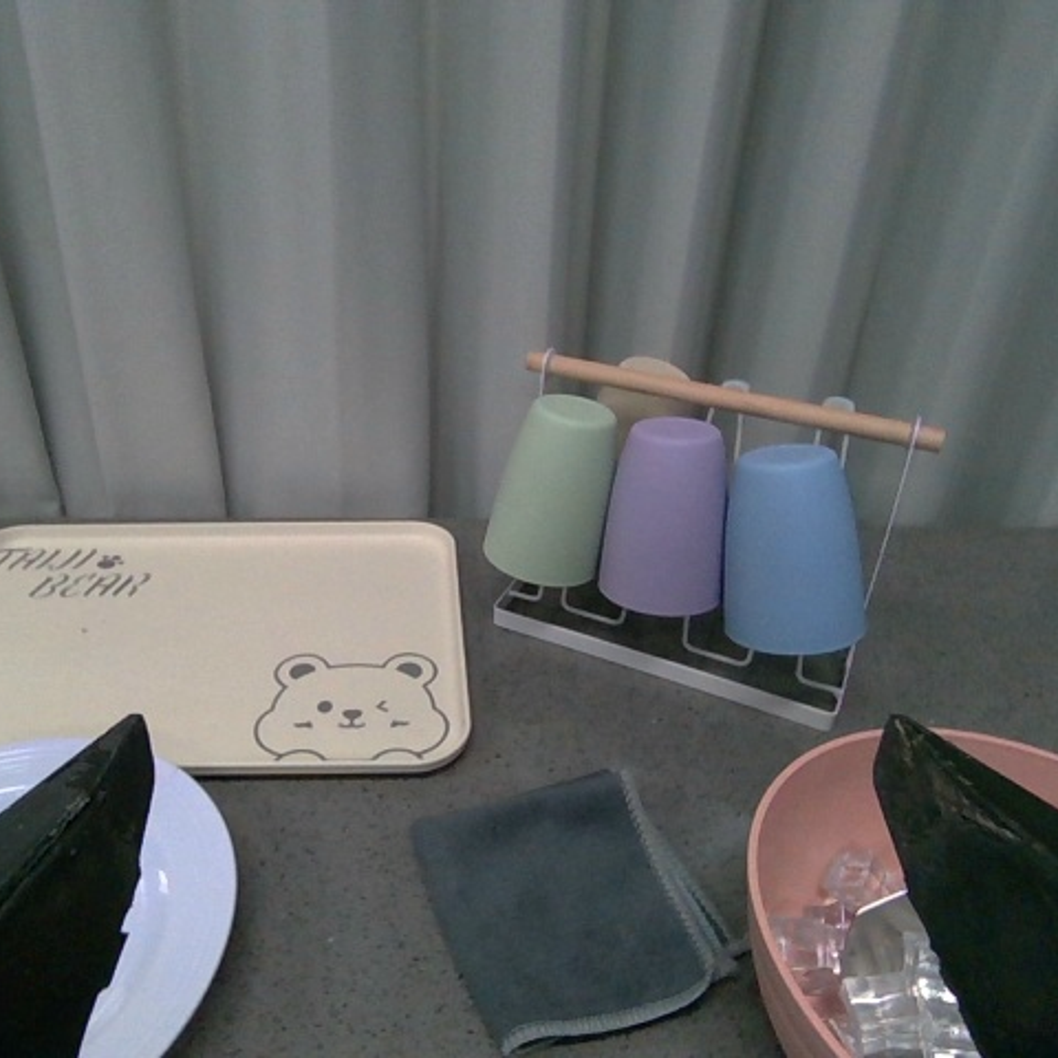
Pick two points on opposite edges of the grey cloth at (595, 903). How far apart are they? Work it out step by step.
Real size ≈ 12.2 cm
Opposite edges: (449, 947), (689, 875)
Apparent size = sqrt((689 - 449)^2 + (947 - 875)^2) = 251 px
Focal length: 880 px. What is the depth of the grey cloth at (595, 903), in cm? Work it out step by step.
Depth = focal length * real size / apparent size = 880 * 12.2 / 251 = 42.8 cm
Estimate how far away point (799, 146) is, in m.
0.635
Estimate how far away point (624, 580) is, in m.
0.547
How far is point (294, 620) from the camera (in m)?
0.634
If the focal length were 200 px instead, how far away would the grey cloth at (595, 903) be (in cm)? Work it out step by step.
Depth = focal length * real size / apparent size = 200 * 12.2 / 251 = 9.7 cm
